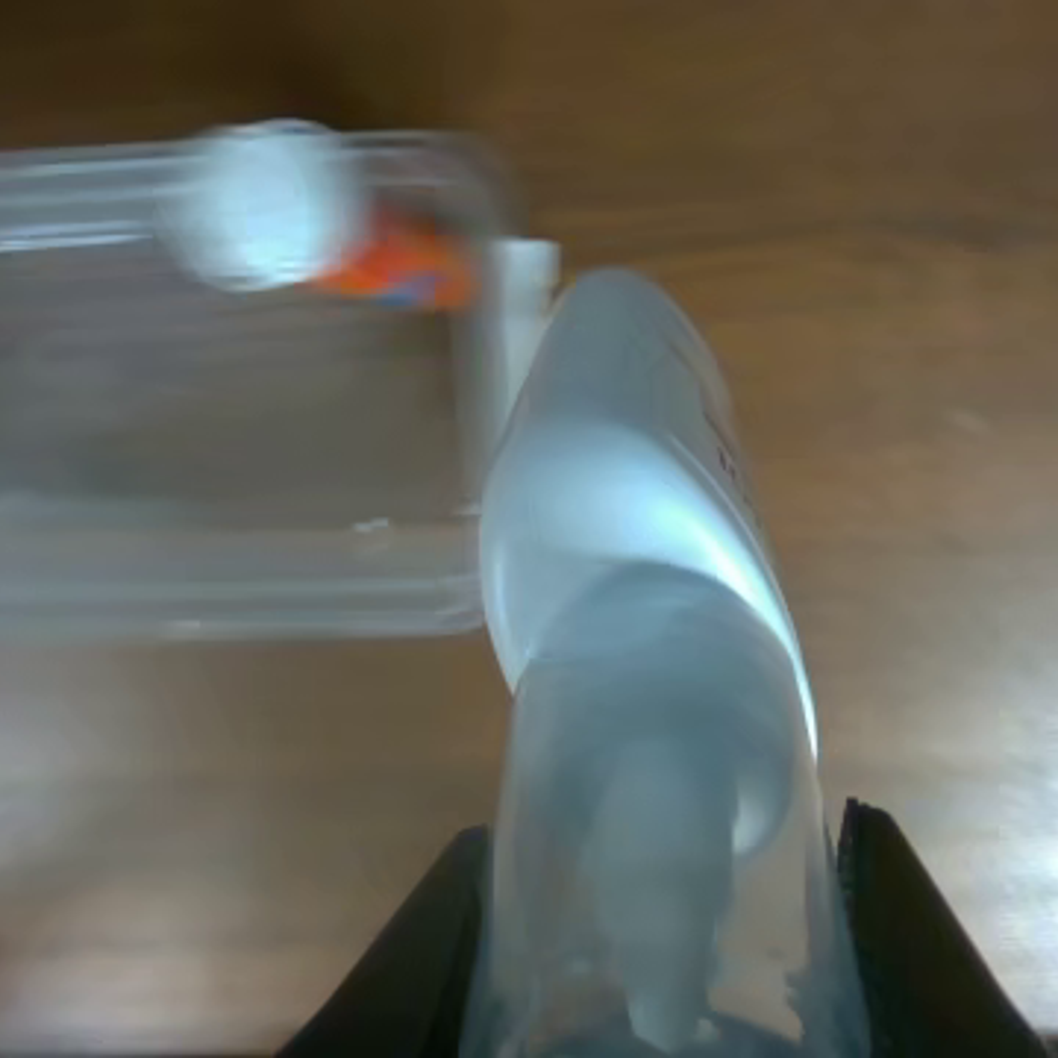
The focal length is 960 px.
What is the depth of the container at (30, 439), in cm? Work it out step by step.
True size: about 18.8 cm
Edge pixels: (96, 151), (99, 633)
Size in pixels = sqrt((99 - 96)^2 + (633 - 151)^2) = 482 px
Distance = focal length * true size / size in pixels = 960 * 18.8 / 482 = 37.4 cm
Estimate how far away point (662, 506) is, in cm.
10.3
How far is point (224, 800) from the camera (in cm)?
40.0
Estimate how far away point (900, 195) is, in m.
0.323
